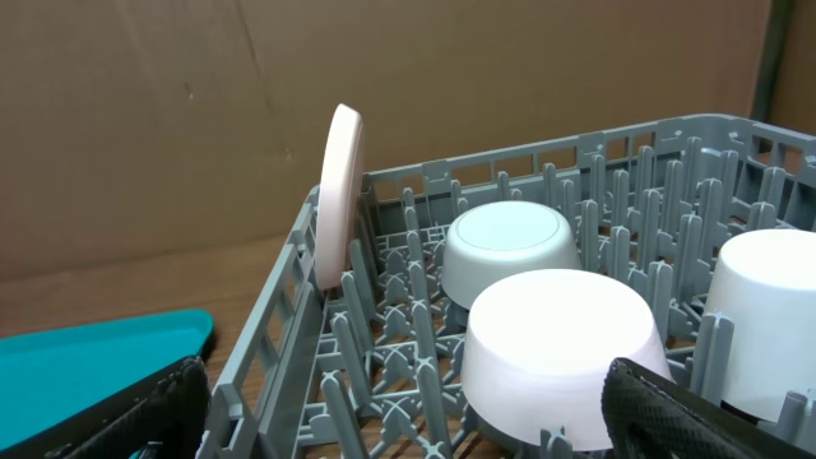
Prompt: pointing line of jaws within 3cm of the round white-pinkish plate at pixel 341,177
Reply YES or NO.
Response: NO

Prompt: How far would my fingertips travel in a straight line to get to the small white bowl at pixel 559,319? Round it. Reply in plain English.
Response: Distance from the fingertips to the small white bowl at pixel 559,319: 15cm.

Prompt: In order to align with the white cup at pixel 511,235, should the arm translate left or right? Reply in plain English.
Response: The white cup at pixel 511,235 lies to the gripper's right.

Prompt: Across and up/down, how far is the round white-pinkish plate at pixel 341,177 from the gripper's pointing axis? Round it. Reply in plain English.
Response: The alignment correction needed for the round white-pinkish plate at pixel 341,177 in the gripper's frame is 5cm left and 3cm down.

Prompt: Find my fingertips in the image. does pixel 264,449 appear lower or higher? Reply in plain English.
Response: In the image, pixel 264,449 appears lower than the fingertips.

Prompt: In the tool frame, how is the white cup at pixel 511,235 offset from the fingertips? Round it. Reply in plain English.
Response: In the end effector's own frame, reaching the white cup at pixel 511,235 takes a move of 8cm right, 7cm down and 21cm forward.

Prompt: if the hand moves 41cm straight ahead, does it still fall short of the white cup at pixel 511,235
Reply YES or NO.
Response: NO

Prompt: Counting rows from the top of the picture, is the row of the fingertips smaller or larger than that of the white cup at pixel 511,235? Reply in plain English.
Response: The row number is larger for the fingertips.

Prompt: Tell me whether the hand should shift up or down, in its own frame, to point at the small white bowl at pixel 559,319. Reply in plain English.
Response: To aim directly at the small white bowl at pixel 559,319, the end effector must shift, in its own frame, down.

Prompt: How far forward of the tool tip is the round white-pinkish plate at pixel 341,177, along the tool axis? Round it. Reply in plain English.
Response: Only counting the approach direction, the round white-pinkish plate at pixel 341,177 is forward of the fingertip plane by 25cm.

